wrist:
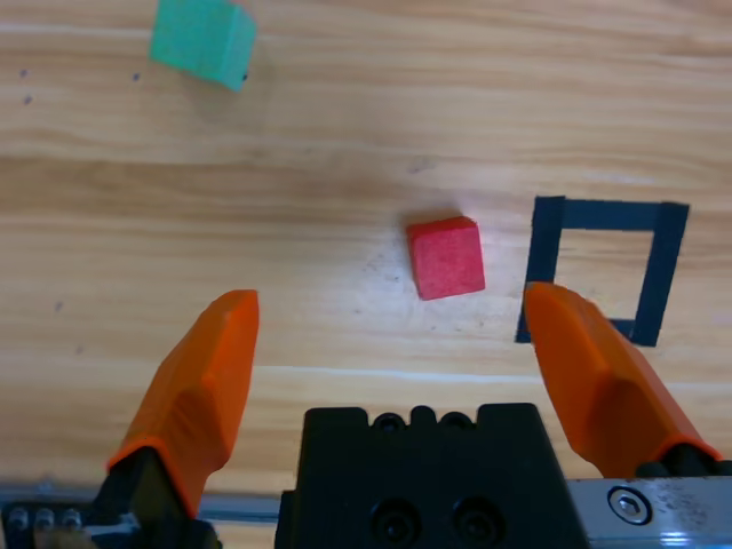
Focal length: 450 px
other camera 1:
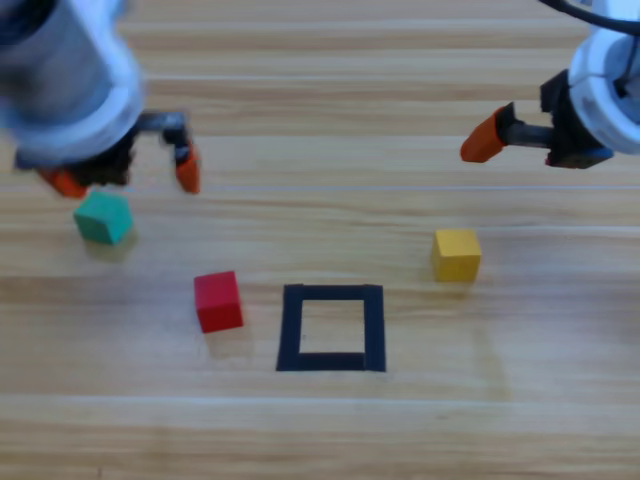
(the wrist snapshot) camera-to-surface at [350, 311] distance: 31.6cm
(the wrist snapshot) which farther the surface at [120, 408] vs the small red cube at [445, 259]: The surface at [120, 408]
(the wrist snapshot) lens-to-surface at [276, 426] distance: 34.1cm
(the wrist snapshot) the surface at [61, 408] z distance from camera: 34.0cm
